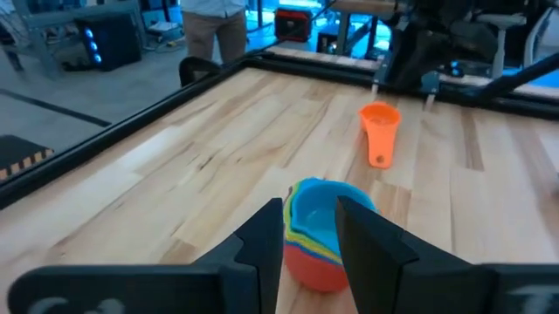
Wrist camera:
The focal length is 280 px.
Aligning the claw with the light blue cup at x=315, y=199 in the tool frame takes 2 centimeters to the right and 6 centimeters down.
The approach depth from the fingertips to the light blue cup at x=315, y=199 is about 12 centimeters.
